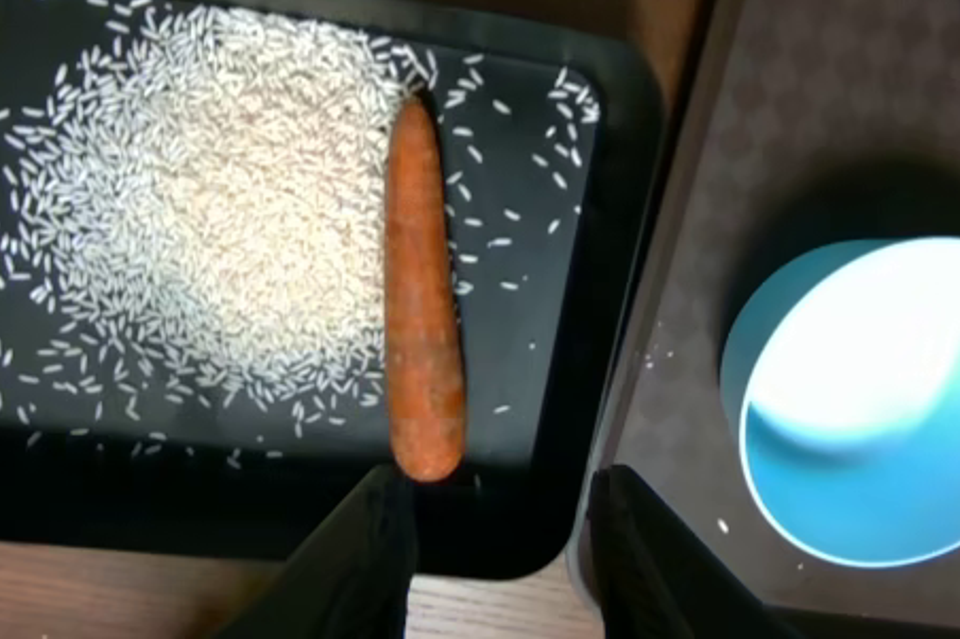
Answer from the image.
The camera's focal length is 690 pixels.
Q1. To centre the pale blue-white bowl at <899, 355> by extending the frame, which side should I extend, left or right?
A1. Right.

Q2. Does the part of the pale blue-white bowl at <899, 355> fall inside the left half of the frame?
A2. No.

